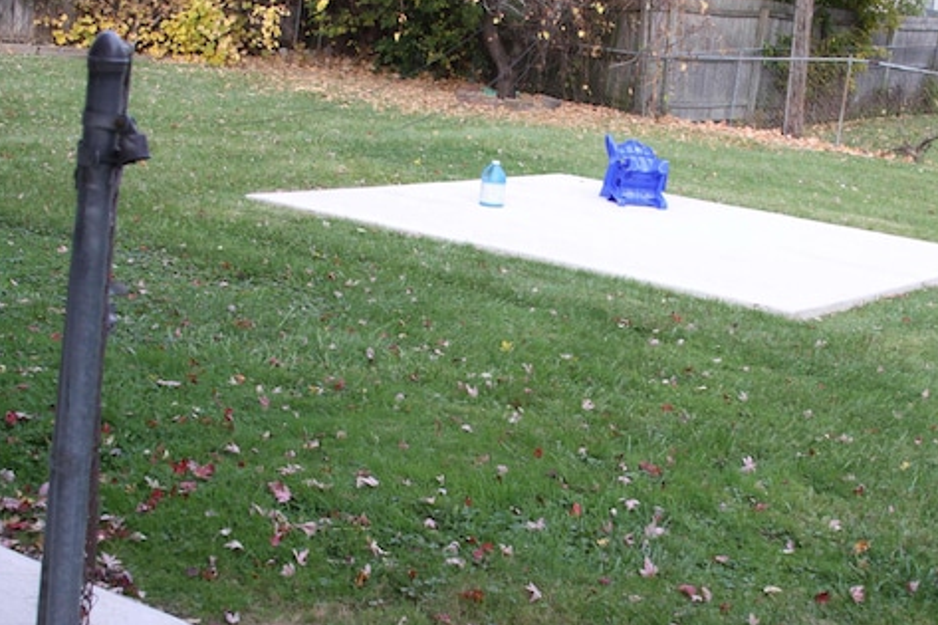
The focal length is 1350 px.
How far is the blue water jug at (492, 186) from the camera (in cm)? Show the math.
Endpoints: (496, 159), (490, 207)
True span ≈ 36.1 cm
Span in pixels = √((496 - 490)² + (207 - 159)²) = 48 px
Depth = focal length · true span / span in pixels = 1350 · 36.1 / 48 = 1015.3 cm
